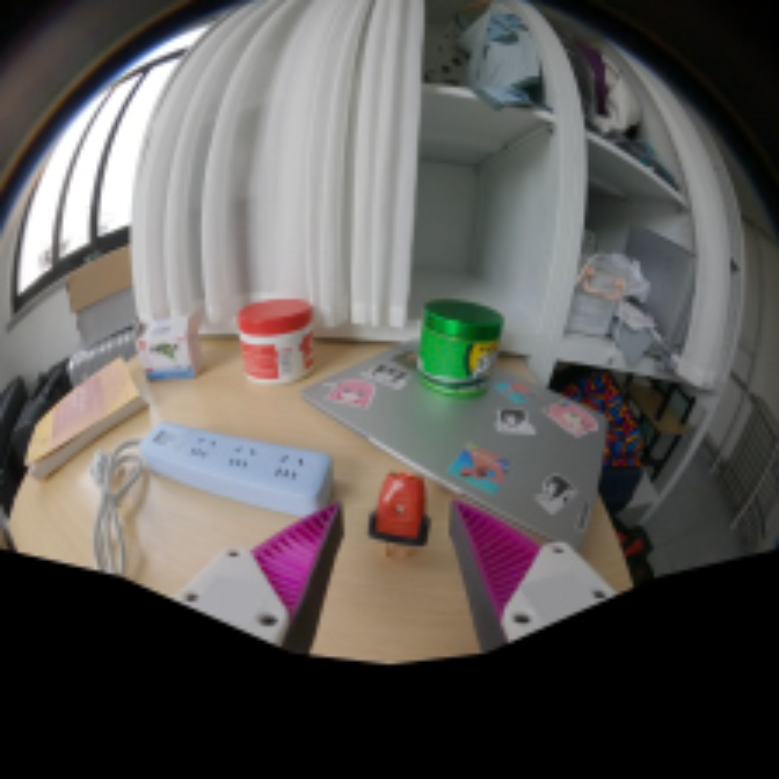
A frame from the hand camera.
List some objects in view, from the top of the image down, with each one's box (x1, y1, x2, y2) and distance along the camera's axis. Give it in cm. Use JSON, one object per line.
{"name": "clear plastic bag", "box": [602, 254, 650, 303], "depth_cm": 42.2}
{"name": "green jar", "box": [417, 299, 504, 396], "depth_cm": 29.9}
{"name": "white jar with red lid", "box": [236, 299, 313, 383], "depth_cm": 32.8}
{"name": "cardboard box", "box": [136, 313, 202, 379], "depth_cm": 34.2}
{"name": "silver laptop", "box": [303, 344, 605, 549], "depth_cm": 25.6}
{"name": "light blue power strip", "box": [139, 424, 334, 515], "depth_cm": 20.1}

